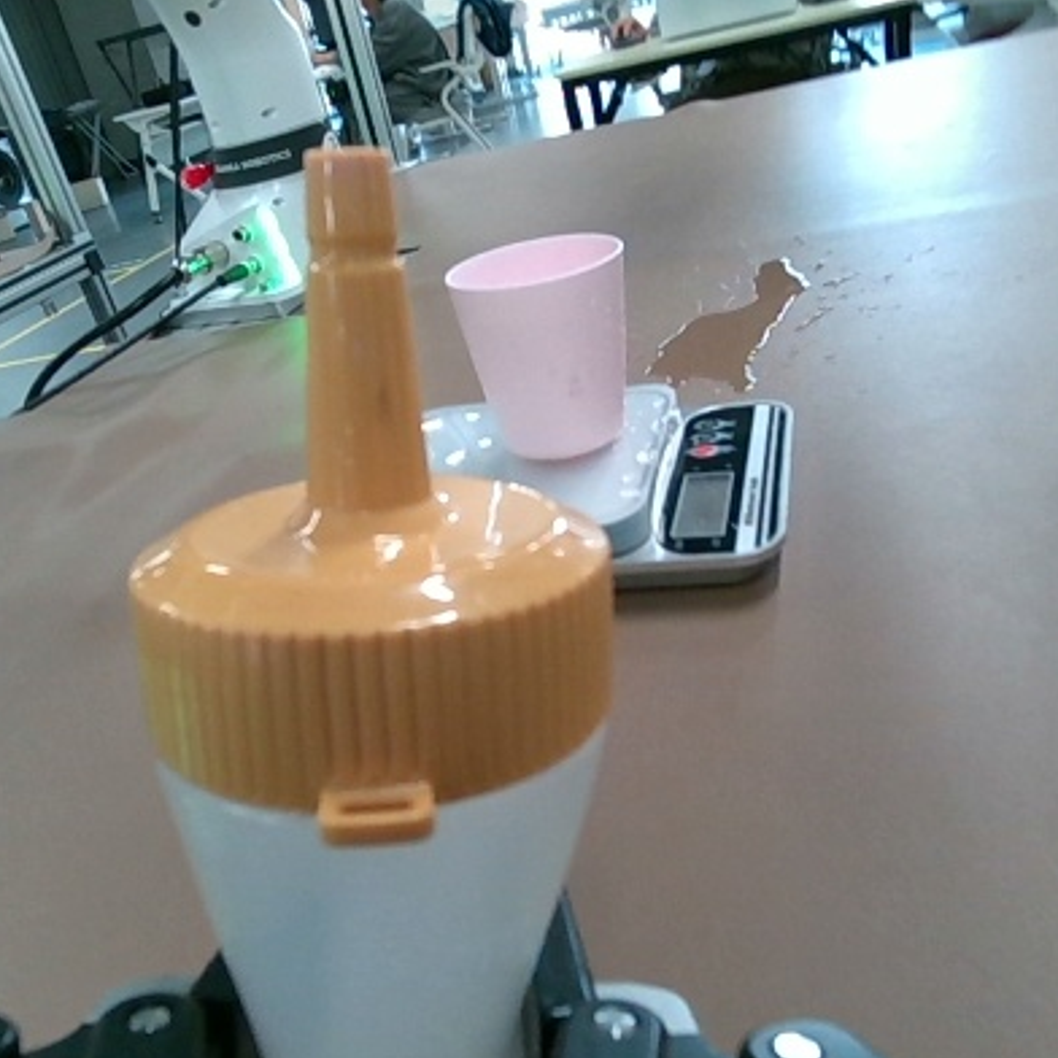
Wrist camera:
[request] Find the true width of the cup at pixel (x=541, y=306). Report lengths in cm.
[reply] 6.6 cm
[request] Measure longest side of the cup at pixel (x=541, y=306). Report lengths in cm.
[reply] 10.1 cm
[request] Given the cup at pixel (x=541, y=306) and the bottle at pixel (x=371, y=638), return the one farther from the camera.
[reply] the cup
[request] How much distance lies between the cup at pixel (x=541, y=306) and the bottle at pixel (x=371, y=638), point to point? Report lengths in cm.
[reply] 35.0 cm
